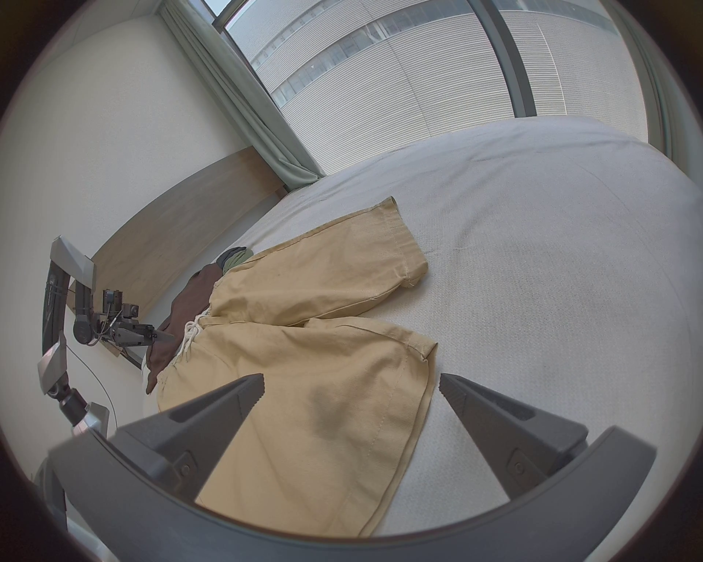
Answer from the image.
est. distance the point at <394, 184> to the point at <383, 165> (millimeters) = 306
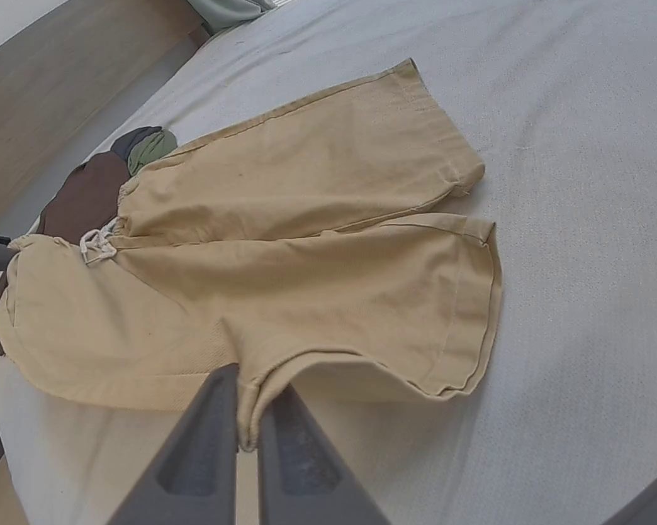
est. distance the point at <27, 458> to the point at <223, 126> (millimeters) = 541
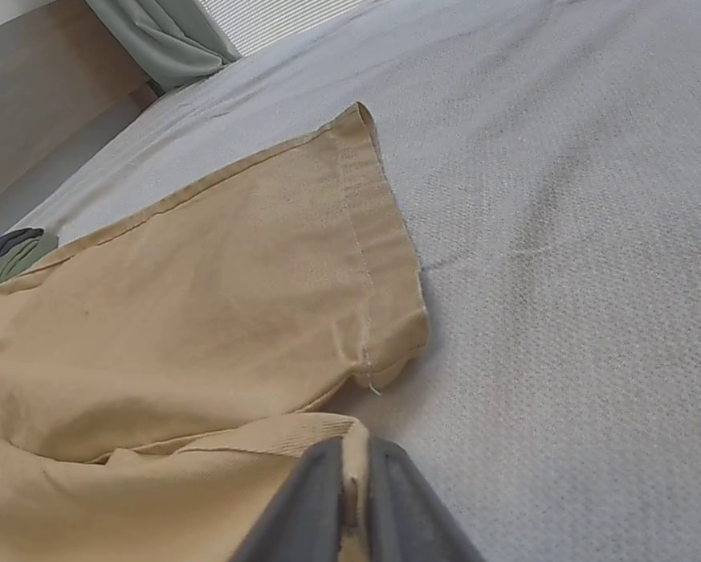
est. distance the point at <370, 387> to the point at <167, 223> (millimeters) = 249
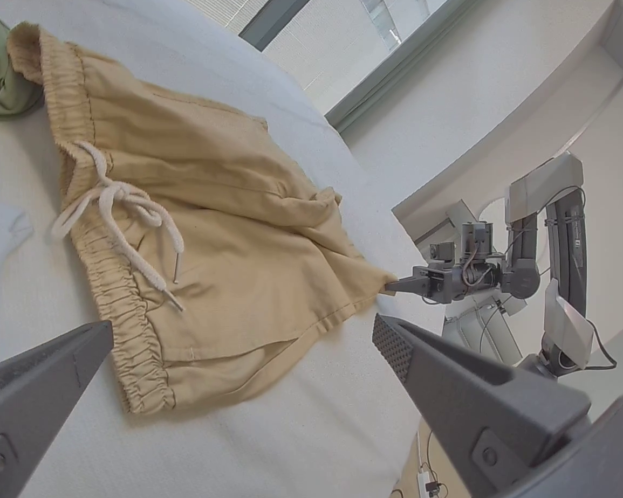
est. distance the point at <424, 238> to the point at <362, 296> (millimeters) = 2218
